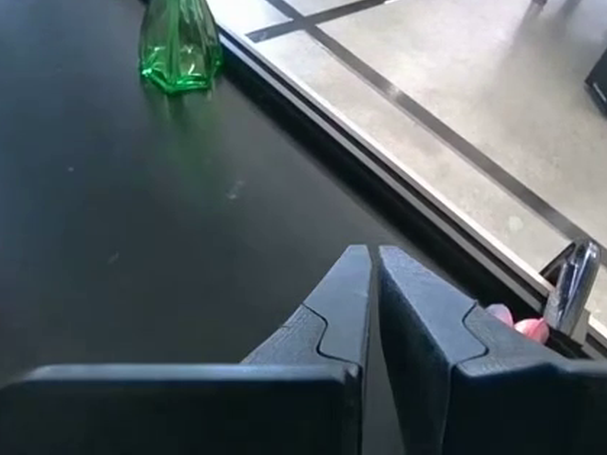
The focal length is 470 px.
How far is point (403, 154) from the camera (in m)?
1.595
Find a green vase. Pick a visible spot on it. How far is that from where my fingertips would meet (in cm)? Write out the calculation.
Where the fingertips would meet: at (383, 269), depth ≈ 10.9 cm
Green vase: at (178, 34), depth ≈ 33.9 cm
Ahead = object depth - fingertip depth = 33.9 - 10.9 = 23.0 cm
Right of the fingertips ≈ -12.6 cm
Down from the fingertips ≈ -13.1 cm
Distance = √(ahead² + right² + down²) = √(23.0² + (-12.6)² + (-13.1)²) = 29.3 cm
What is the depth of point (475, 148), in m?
1.687
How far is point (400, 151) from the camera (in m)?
1.603
